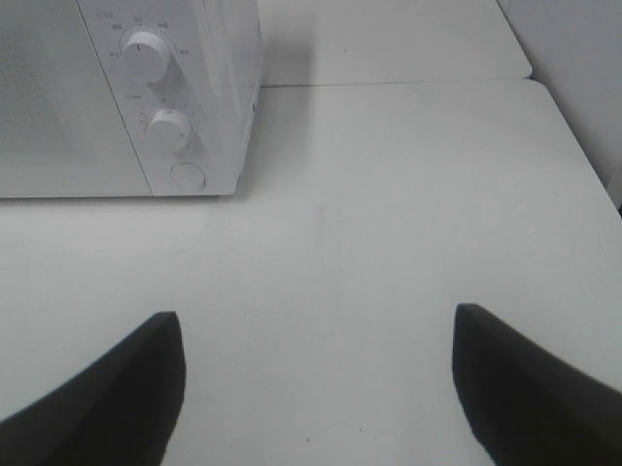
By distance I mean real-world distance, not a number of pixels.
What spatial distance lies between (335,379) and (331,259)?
0.410 feet

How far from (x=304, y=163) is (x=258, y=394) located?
28.9 cm

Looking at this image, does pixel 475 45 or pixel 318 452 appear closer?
pixel 318 452

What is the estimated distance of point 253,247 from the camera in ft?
1.630

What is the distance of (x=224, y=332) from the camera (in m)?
0.428

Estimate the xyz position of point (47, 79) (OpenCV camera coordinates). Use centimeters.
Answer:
(-23.9, -12.4, 44.3)

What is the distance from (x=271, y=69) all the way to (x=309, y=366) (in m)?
0.491

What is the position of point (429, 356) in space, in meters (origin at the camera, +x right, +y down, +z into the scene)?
(0.098, 0.118, 0.406)

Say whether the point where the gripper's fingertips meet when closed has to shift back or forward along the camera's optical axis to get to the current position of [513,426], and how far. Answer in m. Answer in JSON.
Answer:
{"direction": "back", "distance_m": 0.029}

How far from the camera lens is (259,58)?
0.675 metres

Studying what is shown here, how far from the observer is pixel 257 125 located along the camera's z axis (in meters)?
0.644

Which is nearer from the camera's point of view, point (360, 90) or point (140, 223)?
point (140, 223)

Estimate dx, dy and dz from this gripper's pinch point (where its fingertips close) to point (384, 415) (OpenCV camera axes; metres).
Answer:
(0.056, 0.121, 0.254)

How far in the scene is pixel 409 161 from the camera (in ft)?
1.934

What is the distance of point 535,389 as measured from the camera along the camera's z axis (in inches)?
3.36

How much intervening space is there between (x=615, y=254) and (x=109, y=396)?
1.711 feet

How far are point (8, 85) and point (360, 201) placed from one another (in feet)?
1.180

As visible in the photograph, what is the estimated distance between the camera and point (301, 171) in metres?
0.579

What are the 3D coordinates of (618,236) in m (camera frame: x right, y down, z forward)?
(0.314, 0.021, 0.502)

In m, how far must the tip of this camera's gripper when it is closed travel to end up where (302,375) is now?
0.296

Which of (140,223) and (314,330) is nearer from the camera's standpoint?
(314,330)

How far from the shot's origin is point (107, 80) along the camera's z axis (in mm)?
442

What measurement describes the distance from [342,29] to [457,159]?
1.215 feet

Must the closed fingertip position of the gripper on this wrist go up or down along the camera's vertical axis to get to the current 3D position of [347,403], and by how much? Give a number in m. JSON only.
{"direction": "down", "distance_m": 0.115}

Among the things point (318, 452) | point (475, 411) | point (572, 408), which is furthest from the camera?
point (318, 452)

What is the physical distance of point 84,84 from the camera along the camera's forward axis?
446 millimetres

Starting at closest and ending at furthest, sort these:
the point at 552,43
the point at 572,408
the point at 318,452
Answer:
the point at 572,408
the point at 318,452
the point at 552,43
